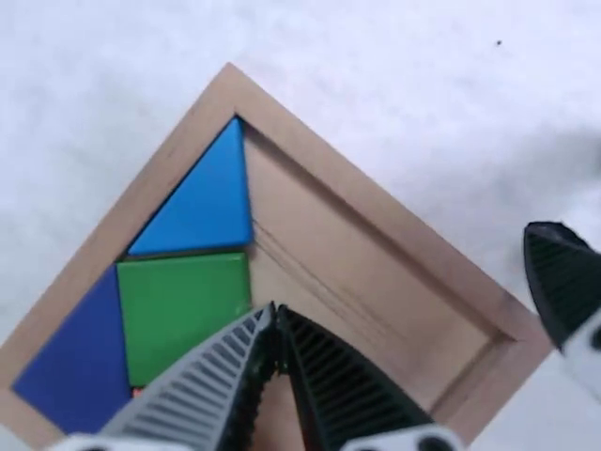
* **true distance the light blue triangle at column 203, row 201 to the square wooden tray at column 376, row 221:** 0.052 m
* **viewer distance to the square wooden tray at column 376, row 221:** 0.127 m
* **distance from camera to the green square at column 183, row 304:** 0.128 m
* **depth reading for the light blue triangle at column 203, row 201:** 0.126 m
* **the surface at column 180, row 265 camera distance:** 0.127 m
* **the surface at column 450, row 315 depth value:** 0.131 m
* **depth at the surface at column 60, row 65:** 0.129 m
* **the surface at column 157, row 282 depth from viewpoint:** 0.128 m
